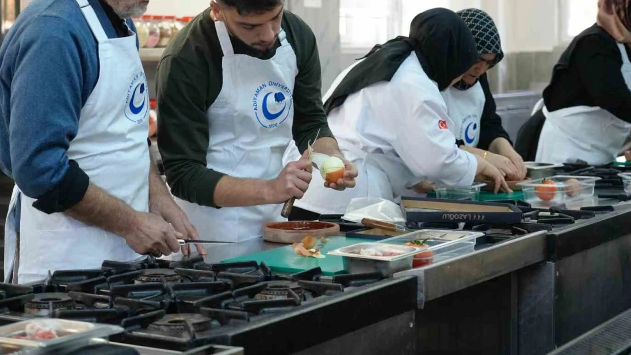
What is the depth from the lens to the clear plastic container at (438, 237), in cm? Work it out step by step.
Edges: (380, 240), (476, 240)
Real size across the view ≈ 22.9 cm
Apparent size = 476 - 380 = 96 px
Focal length ≈ 880 px
Depth = focal length × real size / apparent size = 880 × 22.9 / 96 = 209.9 cm
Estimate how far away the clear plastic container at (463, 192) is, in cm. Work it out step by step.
Edges: (435, 189), (485, 185)
Real size across the view ≈ 16.1 cm
Apparent size = √((485 - 435)² + (189 - 185)²) = 50 px
Depth = focal length × real size / apparent size = 880 × 16.1 / 50 = 283.4 cm
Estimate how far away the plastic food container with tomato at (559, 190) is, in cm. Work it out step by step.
Edges: (521, 188), (594, 188)
Real size across the view ≈ 23.3 cm
Apparent size = 594 - 521 = 73 px
Depth = focal length × real size / apparent size = 880 × 23.3 / 73 = 280.9 cm
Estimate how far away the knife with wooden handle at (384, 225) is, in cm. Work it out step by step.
Edges: (361, 220), (408, 230)
Real size across the view ≈ 12.7 cm
Apparent size = √((408 - 361)² + (230 - 220)²) = 48 px
Depth = focal length × real size / apparent size = 880 × 12.7 / 48 = 232.8 cm
